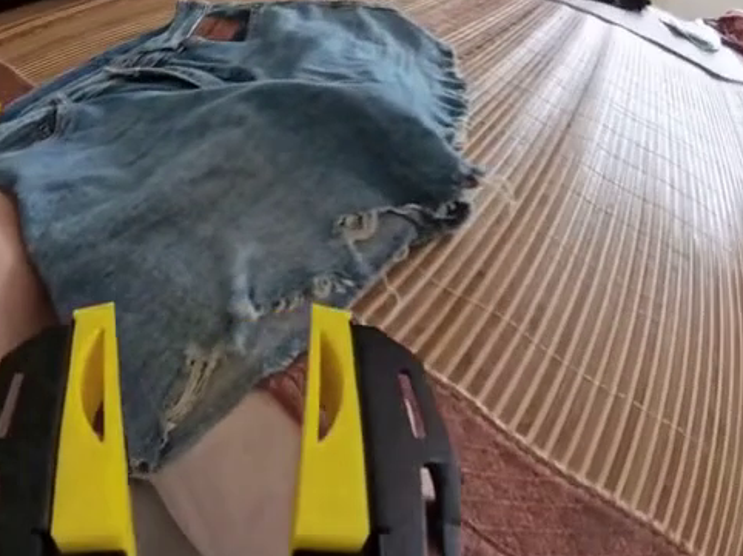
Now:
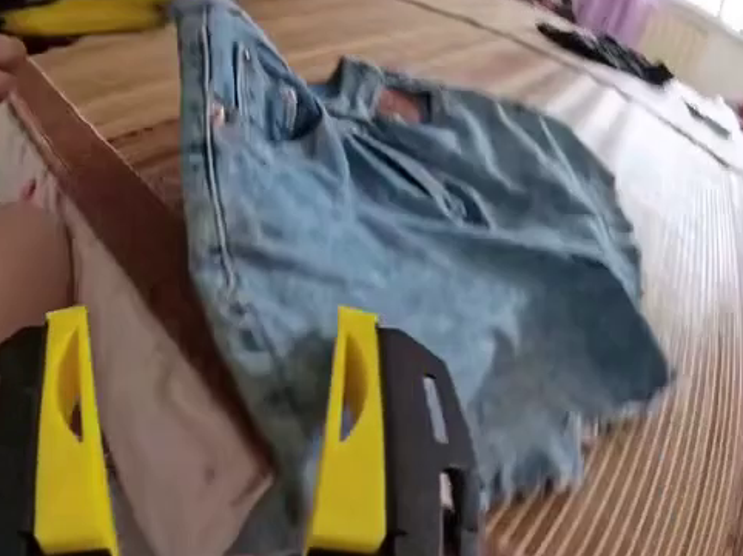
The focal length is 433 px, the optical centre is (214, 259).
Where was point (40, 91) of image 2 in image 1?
[14, 88]
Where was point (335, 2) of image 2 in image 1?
out of view
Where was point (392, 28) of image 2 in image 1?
out of view
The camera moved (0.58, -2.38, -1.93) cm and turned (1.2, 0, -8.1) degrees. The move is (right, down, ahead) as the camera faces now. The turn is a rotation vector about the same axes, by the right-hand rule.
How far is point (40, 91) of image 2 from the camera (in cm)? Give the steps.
Same point in image 1: (14, 88)
Lens distortion: too large to triangulate
Depth by eye ~ 56.4 cm
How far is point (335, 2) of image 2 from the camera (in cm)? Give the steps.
Same point in image 1: out of view, so can't triangulate
Depth by eye ~ 101.1 cm
